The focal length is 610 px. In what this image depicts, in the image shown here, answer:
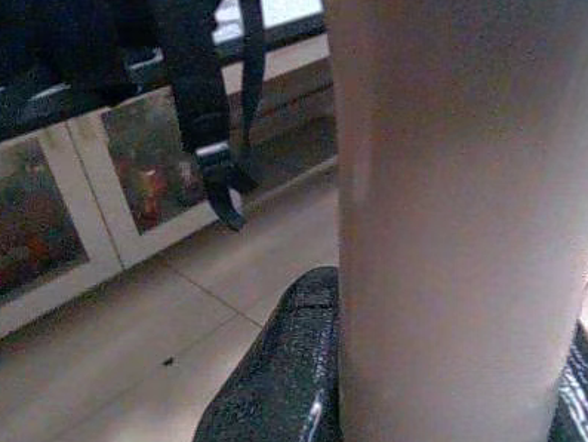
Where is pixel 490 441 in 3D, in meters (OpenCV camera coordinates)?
(0.018, 0.020, 0.053)

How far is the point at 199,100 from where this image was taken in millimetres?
500

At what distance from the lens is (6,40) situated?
480 millimetres

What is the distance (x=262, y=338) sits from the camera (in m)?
0.071

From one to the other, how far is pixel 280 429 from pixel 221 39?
0.555 m

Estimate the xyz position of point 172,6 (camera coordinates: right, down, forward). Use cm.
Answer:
(-8.9, -15.8, 46.4)

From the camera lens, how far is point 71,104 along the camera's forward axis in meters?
0.499

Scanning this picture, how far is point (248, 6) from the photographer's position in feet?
1.912

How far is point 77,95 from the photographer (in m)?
0.491

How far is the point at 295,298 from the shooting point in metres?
0.076

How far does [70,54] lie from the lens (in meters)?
0.457

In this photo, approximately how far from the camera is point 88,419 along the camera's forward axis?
101.3 cm

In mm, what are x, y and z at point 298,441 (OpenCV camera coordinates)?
(0, 21, 56)

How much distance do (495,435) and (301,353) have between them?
0.072 feet
